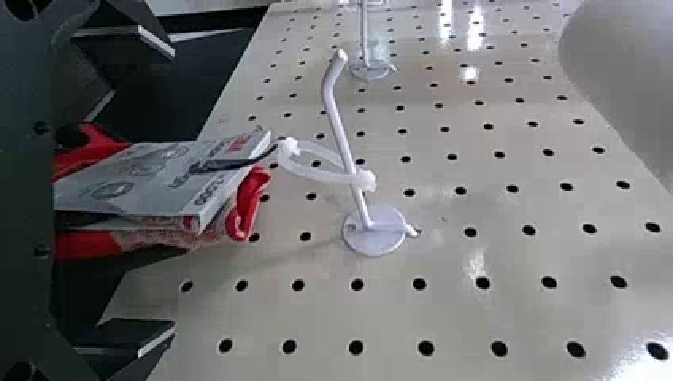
- Work out how far the white hook at pixel 343,148 is from the camera's viewpoint. Answer in a sentence.
- Seen from the camera, the white hook at pixel 343,148 lies at a depth of 13.8 cm.
- Which object has the greater depth, the surface at 530,302 or the surface at 381,243? Answer in a sentence.
- Of the surface at 530,302 and the surface at 381,243, the camera is farther from the surface at 381,243.
- Give me the depth of the surface at 383,199. Answer in a sentence.
- The surface at 383,199 sits 19.9 cm from the camera.
- I'd like the distance from the camera to the surface at 348,84. Answer in a sentence.
- From the viewpoint of this photo, the surface at 348,84 is 29.1 cm away.
- For this image, is the camera closer to the surface at 392,65 or not, when compared with the surface at 80,189? Answer yes or no.
- no
